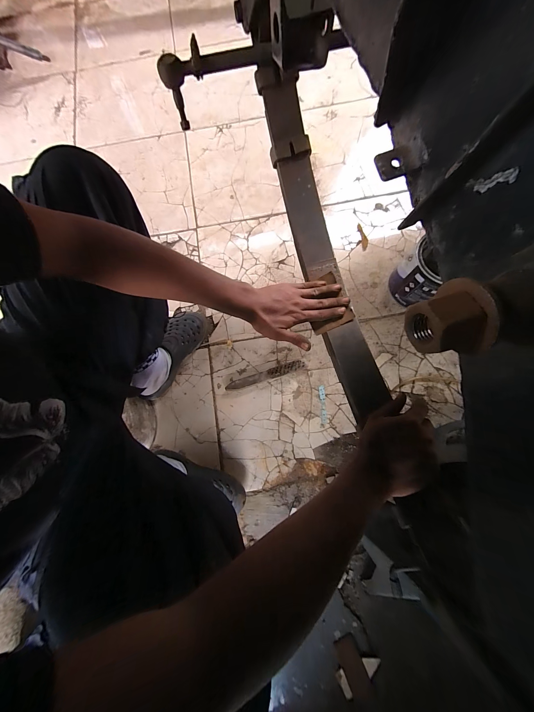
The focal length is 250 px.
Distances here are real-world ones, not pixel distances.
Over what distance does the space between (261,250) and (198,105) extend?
61.0cm

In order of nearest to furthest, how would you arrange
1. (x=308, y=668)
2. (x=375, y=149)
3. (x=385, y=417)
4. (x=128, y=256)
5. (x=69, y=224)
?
(x=69, y=224)
(x=128, y=256)
(x=385, y=417)
(x=308, y=668)
(x=375, y=149)

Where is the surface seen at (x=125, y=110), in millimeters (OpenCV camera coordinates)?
(-502, -873, 876)

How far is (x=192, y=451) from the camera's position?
2.098 ft

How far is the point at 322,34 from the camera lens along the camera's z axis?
0.314 m

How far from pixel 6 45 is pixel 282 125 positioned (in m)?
1.116

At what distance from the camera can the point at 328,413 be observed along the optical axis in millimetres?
665

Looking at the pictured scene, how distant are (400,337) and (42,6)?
5.795 ft

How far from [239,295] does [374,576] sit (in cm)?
67.5

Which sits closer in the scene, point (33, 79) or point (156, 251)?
point (156, 251)

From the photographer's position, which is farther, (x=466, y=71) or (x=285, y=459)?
(x=285, y=459)

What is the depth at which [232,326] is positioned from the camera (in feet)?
2.371

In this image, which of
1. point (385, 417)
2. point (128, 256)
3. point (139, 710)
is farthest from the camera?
point (385, 417)

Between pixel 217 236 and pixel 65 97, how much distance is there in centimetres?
76.7

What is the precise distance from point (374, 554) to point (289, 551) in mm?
418

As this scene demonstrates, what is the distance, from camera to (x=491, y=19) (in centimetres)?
11.5

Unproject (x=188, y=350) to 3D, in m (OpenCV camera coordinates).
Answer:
(-0.214, -0.014, 0.670)

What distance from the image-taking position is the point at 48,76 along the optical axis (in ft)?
2.864

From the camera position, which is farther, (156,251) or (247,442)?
(247,442)

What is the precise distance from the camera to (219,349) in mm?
708

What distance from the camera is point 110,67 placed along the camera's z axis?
895 mm

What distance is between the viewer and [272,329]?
43.3 centimetres

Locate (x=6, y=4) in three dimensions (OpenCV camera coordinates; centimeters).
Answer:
(-94.9, -128.0, 89.8)
